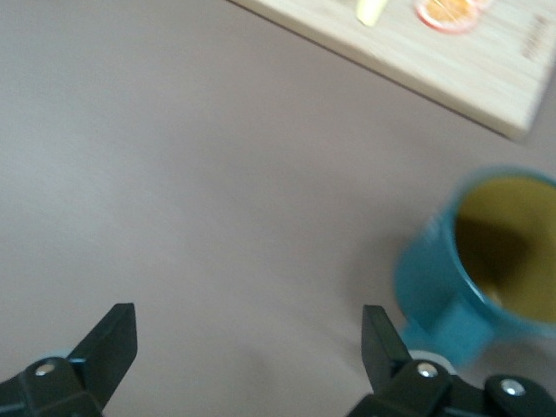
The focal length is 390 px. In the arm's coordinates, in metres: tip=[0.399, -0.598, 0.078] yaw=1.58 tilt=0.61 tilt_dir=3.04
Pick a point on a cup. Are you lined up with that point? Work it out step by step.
Cup: pixel (499, 263)
Spot straight below the gripper: (247, 350)
Offset right in the picture ≈ 0.165 m
Offset up in the picture ≈ 0.049 m
Picture right, in the arm's axes = (cos(yaw), sin(yaw)) = (cos(1.58), sin(1.58)) = (-0.009, 1.000)
Picture up, in the arm's axes = (-sin(yaw), cos(yaw)) = (-1.000, -0.009)
Move = offset right × picture right + offset up × picture up = 0.165 × (-0.009, 1.000) + 0.049 × (-1.000, -0.009) = (-0.050, 0.165) m
Goal = tip + move = (0.399, -0.598) + (-0.050, 0.165) = (0.349, -0.433) m
Length of the move = √((-0.050)² + 0.165²) = 0.172 m
Lined up (within 0.02 m)? 0.172 ≥ 0.02, so no
